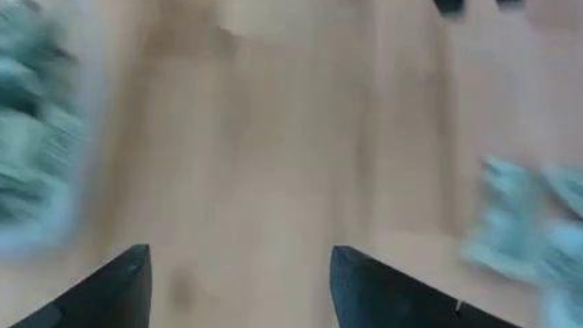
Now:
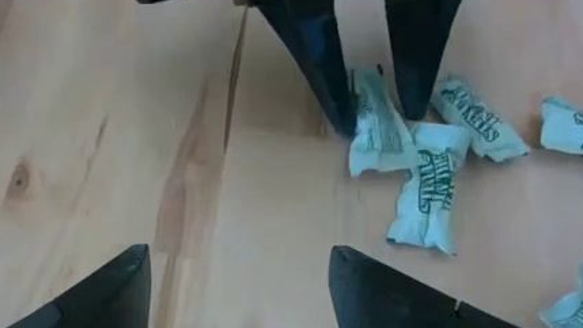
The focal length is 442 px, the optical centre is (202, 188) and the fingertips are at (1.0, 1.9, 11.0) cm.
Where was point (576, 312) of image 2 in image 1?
out of view
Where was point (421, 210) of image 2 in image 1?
[573, 318]
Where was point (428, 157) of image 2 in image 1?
[568, 259]
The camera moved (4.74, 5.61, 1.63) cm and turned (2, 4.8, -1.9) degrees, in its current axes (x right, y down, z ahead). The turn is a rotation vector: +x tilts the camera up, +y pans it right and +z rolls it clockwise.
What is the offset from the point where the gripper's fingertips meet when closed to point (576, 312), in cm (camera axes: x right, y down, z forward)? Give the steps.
Match in image 1: out of view, so can't triangulate
Estimated depth ≈ 15.9 cm
Right of the camera ≈ 13.7 cm
Down from the camera ≈ 4.5 cm
Offset = (right, down, depth) - fingertips = (13.7, 4.5, 15.9) - (1.0, 1.9, 11.0) = (12.7, 2.6, 4.9) cm
Between the fingers? no
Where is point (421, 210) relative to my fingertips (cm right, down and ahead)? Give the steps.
Match in image 1: (573, 318)
Lens distortion: small
Corrected for the turn = (573, 318) rotated by (-2, -4.8, 1.9) degrees = (513, 337)
Disparity in y = 337 - 210 = 127 px
Pixels from centre = 337 - 188 = 149 px
Depth = (focal length × move down - pixels from centre × move ahead) / disparity = (442 × 5.61 - 149 × 1.63) / 127 = (2479.62 - 242.87) / 127 = 2236.75 / 127 = 17.6 cm
Right of the camera = (x - centre x) × depth / focal length = (421 - 202) × 17.6 / 442 = 8.7 cm
Down from the camera = (y - centre y) × depth / focal length = (210 - 188) × 17.6 / 442 = 0.9 cm
Offset = (right, down, depth) - fingertips = (8.7, 0.9, 17.6) - (1.0, 1.9, 11.0) = (7.7, -1.0, 6.6) cm
Between the fingers? no
